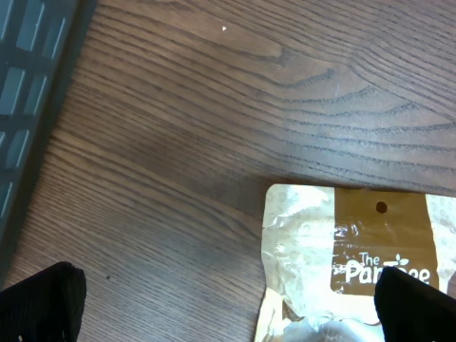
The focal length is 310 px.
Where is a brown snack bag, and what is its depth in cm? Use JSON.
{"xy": [342, 233], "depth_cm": 19.0}
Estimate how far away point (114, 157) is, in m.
0.240
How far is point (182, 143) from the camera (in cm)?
23.5
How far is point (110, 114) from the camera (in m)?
0.236
